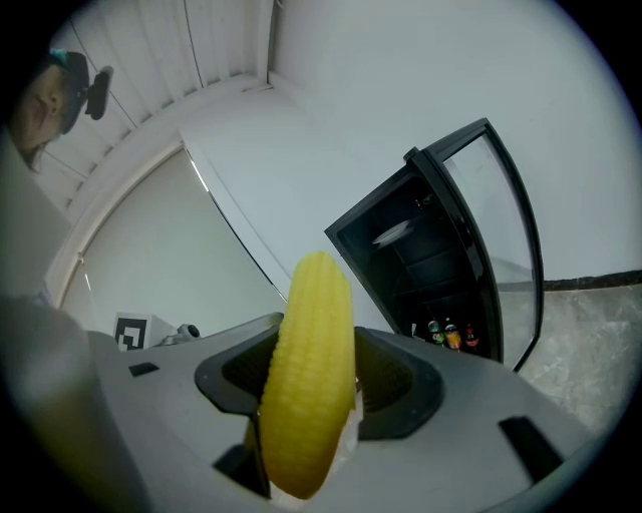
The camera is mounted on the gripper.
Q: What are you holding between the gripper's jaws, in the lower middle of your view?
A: An ear of corn
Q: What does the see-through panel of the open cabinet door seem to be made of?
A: Glass or clear plastic
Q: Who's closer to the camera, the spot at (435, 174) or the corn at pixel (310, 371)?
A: the corn at pixel (310, 371)
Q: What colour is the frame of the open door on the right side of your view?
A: Black
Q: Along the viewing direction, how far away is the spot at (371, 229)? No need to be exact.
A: 26 inches
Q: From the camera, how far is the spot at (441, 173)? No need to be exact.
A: 9 inches
